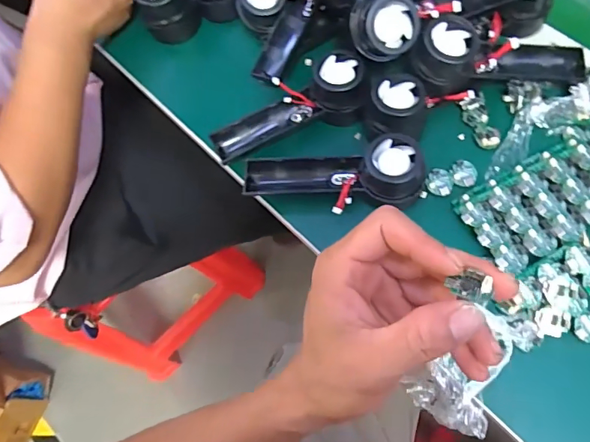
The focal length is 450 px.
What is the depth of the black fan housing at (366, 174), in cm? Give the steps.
Edge pixels: (244, 187), (425, 167)
Actual span ≈ 17.0 cm
Apparent span = √((425 - 244)² + (187 - 167)²) = 182 px
Depth = focal length · actual span / apparent span = 450 · 17.0 / 182 = 42.0 cm
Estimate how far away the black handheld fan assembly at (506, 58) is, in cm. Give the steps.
Edge pixels: (409, 63), (580, 48)
Actual span ≈ 16.3 cm
Apparent span = √((580 - 409)² + (63 - 48)²) = 172 px
Depth = focal length · actual span / apparent span = 450 · 16.3 / 172 = 42.6 cm
